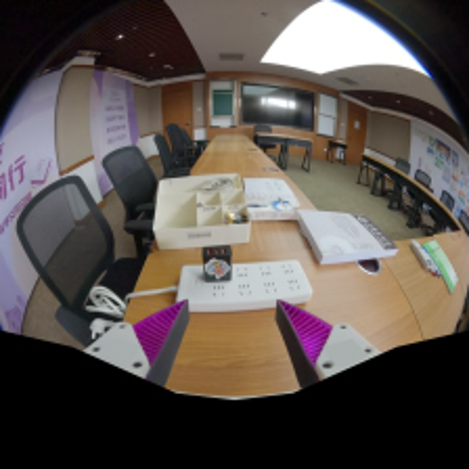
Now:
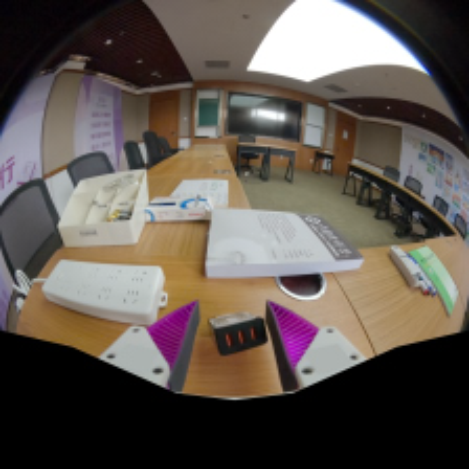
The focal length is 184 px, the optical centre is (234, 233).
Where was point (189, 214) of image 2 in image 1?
[281, 215]
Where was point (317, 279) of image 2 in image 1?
[375, 262]
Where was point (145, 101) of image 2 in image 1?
[157, 93]
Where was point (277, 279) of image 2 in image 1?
[356, 262]
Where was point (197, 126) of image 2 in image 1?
[212, 116]
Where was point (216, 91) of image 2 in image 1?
[229, 82]
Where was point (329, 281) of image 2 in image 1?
[382, 263]
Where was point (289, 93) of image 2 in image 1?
[302, 83]
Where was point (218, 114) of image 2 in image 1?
[233, 104]
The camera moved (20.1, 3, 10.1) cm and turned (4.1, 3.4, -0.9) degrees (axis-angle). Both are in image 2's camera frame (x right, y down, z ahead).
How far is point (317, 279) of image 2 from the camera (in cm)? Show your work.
In image 1: (375, 262)
Lens distortion: too large to triangulate
Depth ≈ 26.6 cm
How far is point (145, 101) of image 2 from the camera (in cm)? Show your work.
In image 1: (157, 93)
Lens distortion: too large to triangulate
Depth ≈ 369.2 cm
